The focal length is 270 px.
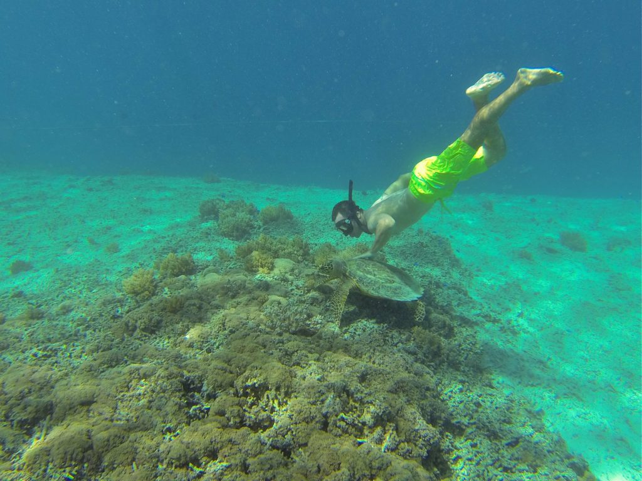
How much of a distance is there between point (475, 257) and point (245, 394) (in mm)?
9754

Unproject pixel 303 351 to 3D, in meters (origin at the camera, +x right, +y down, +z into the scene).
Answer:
(-0.21, 1.32, 3.26)

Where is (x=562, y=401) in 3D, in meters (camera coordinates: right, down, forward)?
(4.42, 2.95, 5.01)

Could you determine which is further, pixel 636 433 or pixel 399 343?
pixel 636 433

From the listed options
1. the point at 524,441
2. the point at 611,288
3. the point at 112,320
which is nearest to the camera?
the point at 524,441

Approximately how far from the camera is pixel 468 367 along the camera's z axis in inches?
174

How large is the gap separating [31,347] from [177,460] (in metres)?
3.25

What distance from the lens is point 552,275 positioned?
926 cm

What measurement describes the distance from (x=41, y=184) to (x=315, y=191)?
57.5ft

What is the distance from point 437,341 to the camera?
4242mm

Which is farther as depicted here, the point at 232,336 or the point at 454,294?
the point at 454,294

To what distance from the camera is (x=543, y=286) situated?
8.52 metres

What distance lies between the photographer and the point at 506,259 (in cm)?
1002

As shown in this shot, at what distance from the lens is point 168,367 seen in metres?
2.70

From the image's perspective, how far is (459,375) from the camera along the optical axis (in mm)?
4195

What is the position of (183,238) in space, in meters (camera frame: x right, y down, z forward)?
(-4.51, -0.07, 8.95)

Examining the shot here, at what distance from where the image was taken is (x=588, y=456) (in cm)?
429

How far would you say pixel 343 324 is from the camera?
410cm

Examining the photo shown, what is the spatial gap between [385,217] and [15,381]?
17.6 ft

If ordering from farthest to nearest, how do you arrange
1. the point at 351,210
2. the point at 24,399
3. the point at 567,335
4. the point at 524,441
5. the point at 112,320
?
1. the point at 567,335
2. the point at 351,210
3. the point at 112,320
4. the point at 524,441
5. the point at 24,399

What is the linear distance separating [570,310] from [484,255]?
3.02m

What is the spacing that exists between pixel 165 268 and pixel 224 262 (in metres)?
1.22

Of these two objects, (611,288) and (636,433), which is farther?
(611,288)
